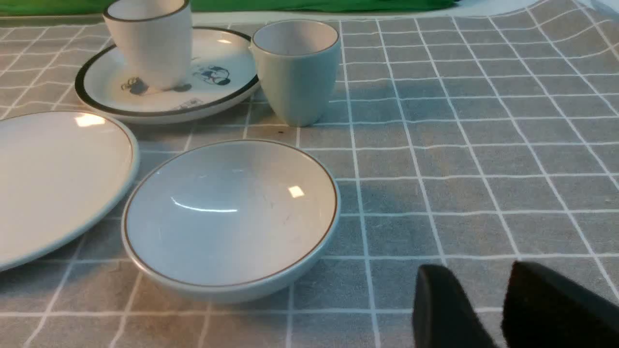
**Next: the spot at pixel 367,63 or the spot at pixel 361,195, which is closer to the camera?**
the spot at pixel 361,195

**Between the spot at pixel 53,145 and the spot at pixel 244,278, how far is it? Measure in cm.**
approximately 21.9 cm

**The spot at pixel 331,136 or the spot at pixel 333,249: which one is farther away from the camera?**
the spot at pixel 331,136

